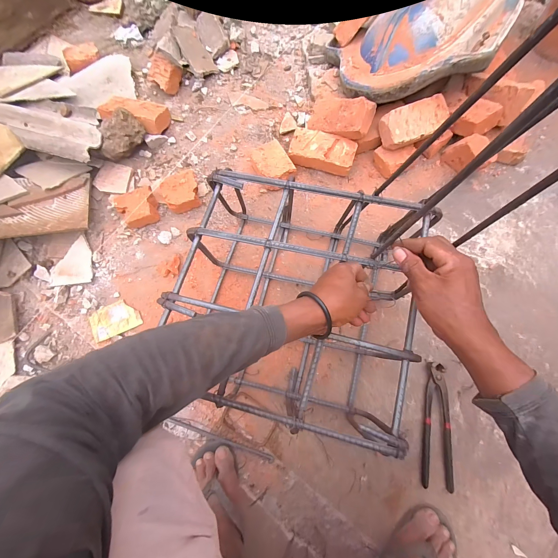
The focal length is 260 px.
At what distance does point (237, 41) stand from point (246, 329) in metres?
0.882

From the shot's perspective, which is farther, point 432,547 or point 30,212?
point 30,212

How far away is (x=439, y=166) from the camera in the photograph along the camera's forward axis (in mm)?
647

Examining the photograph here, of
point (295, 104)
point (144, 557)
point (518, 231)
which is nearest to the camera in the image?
point (144, 557)

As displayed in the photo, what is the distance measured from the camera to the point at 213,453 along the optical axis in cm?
49.0

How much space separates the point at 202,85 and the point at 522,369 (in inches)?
36.03

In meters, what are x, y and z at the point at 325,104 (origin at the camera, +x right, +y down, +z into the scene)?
(0.115, -0.427, 0.631)

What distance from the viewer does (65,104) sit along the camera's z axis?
2.158 feet

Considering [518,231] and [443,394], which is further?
[518,231]

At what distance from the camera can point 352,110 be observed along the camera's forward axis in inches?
23.05

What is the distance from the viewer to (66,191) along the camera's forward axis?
0.604 meters

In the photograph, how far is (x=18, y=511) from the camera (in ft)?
0.421

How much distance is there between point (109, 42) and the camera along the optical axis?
2.575ft

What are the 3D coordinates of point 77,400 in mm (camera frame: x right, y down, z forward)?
(-148, 89, 189)

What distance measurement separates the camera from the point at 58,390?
0.189 m

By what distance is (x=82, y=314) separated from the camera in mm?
585

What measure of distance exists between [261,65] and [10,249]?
2.669 ft

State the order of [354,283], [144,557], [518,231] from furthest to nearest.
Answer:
[518,231]
[354,283]
[144,557]

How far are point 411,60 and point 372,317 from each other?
0.563 m

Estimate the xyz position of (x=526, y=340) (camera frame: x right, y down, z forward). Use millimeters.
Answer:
(524, 130, 545)

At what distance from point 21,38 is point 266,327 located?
3.726ft

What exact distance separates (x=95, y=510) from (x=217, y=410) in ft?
1.303

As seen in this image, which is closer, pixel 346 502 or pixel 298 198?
pixel 346 502
